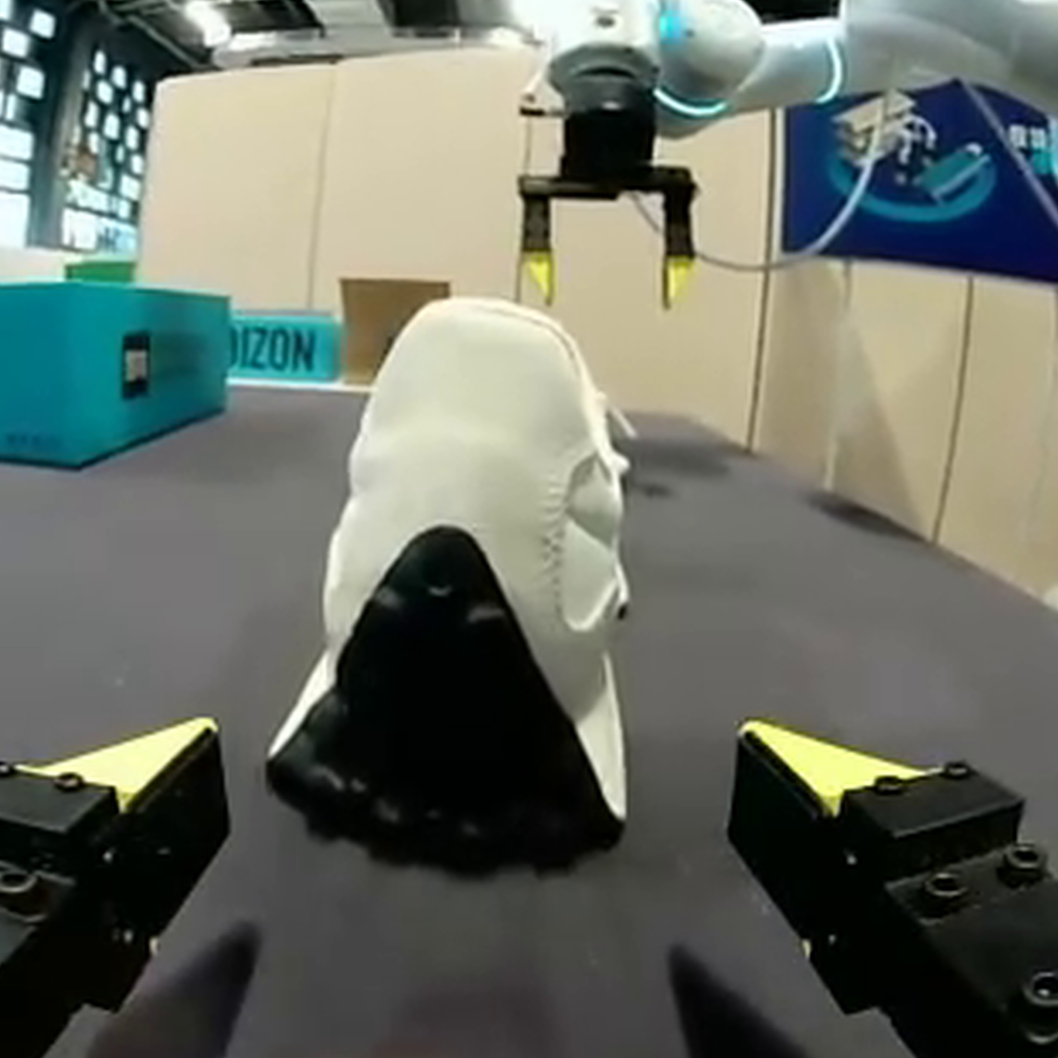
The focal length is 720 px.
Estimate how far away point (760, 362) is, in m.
2.20
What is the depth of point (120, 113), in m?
6.33
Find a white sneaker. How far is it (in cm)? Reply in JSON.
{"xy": [447, 736], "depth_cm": 14.1}
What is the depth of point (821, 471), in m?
2.23
